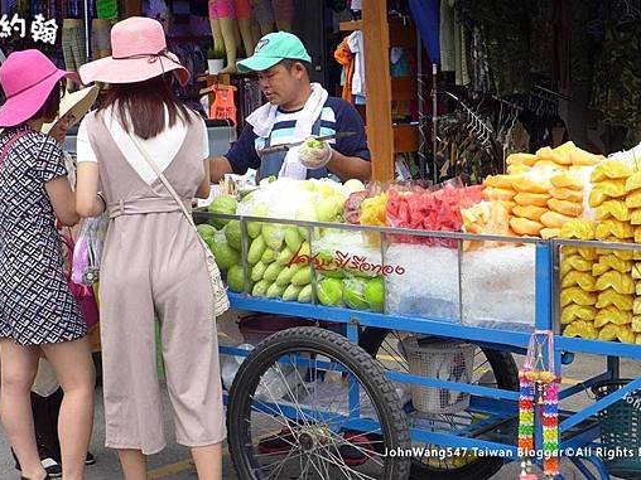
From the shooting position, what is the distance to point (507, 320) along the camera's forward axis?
3780 mm

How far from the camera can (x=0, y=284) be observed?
14.5 feet

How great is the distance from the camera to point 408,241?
4008mm

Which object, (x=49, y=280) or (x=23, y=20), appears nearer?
(x=49, y=280)

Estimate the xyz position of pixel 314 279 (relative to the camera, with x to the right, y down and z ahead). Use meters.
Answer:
(-0.02, 0.14, 4.25)

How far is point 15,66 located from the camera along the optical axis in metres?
4.42

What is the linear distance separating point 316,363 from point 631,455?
3.85ft

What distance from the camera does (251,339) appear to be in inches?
190

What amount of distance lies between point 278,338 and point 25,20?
8.30 m

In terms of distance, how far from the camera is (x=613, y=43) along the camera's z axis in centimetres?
802

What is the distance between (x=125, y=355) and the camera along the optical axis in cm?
412

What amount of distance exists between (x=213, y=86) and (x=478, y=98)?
2554 mm

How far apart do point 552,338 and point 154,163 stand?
1.47 metres

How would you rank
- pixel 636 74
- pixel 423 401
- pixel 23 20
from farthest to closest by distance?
pixel 23 20 → pixel 636 74 → pixel 423 401

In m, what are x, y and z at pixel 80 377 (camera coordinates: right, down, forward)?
(-0.92, 0.53, 4.47)

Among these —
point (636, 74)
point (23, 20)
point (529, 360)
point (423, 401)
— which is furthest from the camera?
point (23, 20)

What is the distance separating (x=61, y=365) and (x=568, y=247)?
2.00 meters

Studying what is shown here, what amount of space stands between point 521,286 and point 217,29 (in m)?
6.67

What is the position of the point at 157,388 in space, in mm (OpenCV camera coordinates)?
(-585, 533, 4167)

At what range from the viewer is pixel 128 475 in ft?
14.0

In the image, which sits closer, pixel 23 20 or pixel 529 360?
pixel 529 360

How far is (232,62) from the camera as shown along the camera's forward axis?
9908 millimetres

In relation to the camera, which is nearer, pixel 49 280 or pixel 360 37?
pixel 49 280
